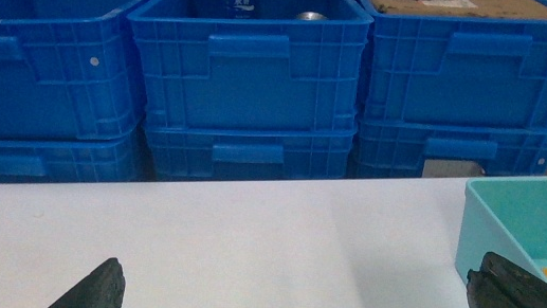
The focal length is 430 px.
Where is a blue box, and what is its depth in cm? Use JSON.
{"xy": [274, 71], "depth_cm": 57.0}
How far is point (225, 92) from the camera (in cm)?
58.8
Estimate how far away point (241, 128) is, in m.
0.617
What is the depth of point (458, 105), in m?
0.631
